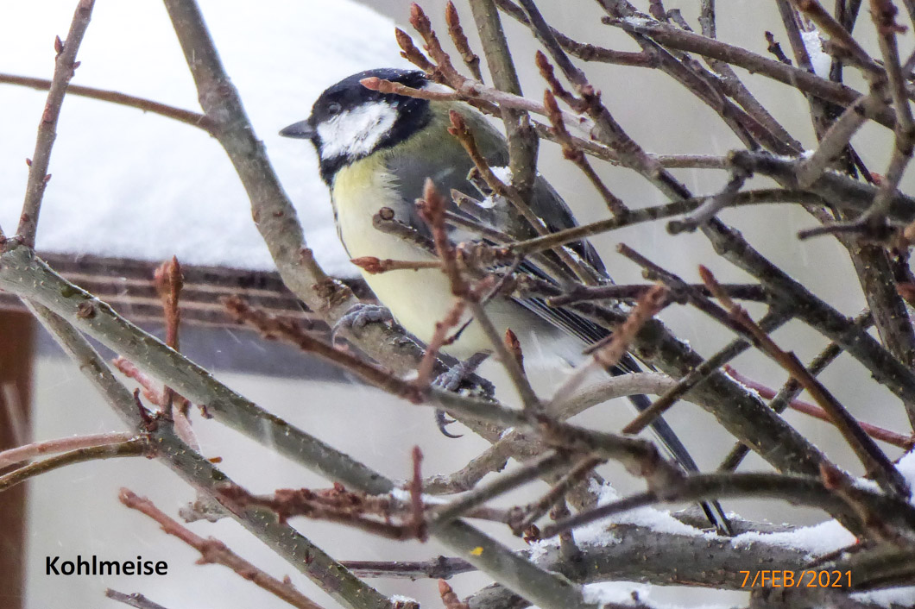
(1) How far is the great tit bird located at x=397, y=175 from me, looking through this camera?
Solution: roughly 11.7 inches
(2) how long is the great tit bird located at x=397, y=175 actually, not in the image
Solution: roughly 5.2 inches
